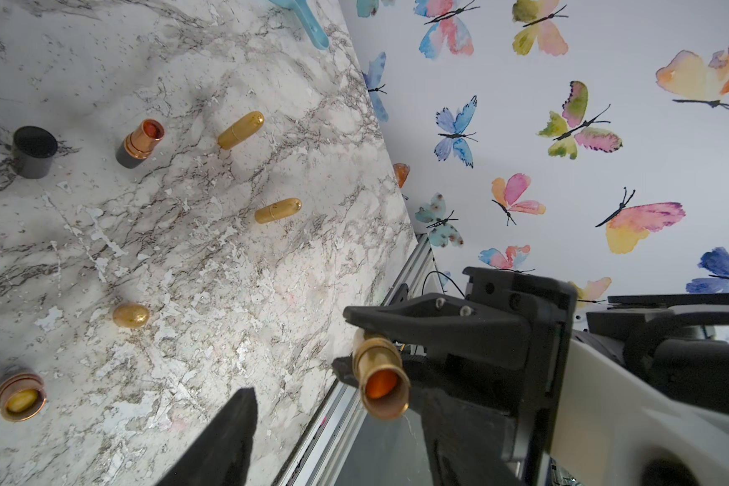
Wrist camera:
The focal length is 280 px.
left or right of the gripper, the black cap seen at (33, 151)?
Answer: left
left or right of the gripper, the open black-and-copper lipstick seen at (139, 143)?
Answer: left
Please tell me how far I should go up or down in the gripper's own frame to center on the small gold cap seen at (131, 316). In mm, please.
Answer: down: 59 millimeters
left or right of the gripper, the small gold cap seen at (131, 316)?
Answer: left
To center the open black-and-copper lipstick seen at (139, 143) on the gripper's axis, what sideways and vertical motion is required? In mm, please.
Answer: left: 158 millimeters; up: 52 millimeters
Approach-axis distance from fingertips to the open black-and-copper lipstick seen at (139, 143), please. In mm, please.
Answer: 169 millimeters
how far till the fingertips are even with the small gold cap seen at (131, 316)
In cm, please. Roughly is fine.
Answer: 11 centimeters
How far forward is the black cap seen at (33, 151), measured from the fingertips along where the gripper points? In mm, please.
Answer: 121 millimeters
